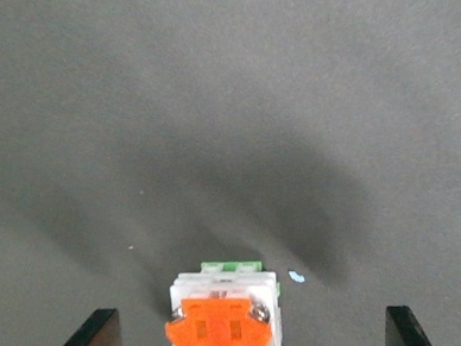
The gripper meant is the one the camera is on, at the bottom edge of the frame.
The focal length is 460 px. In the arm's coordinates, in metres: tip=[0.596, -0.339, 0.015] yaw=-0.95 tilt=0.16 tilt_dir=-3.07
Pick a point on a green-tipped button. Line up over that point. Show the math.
Green-tipped button: at (223, 332)
Where the gripper would land: (255, 338)
Offset right in the image ~ -0.009 m
Offset up in the image ~ 0.009 m
Image right, in the arm's axes = (cos(yaw), sin(yaw)) = (cos(-0.95), sin(-0.95)) = (0.582, -0.813)
Image up, in the arm's axes = (-sin(yaw), cos(yaw)) = (0.813, 0.582)
Move = offset right * image right + offset up * image up = -0.009 * (0.582, -0.813) + 0.009 * (0.813, 0.582) = (0.002, 0.013) m
Goal = tip + move = (0.596, -0.339) + (0.002, 0.013) = (0.598, -0.326) m
Distance to move = sqrt(0.002**2 + 0.013**2) = 0.013 m
Already lined up (within 0.02 m)? 0.013 < 0.02, so yes
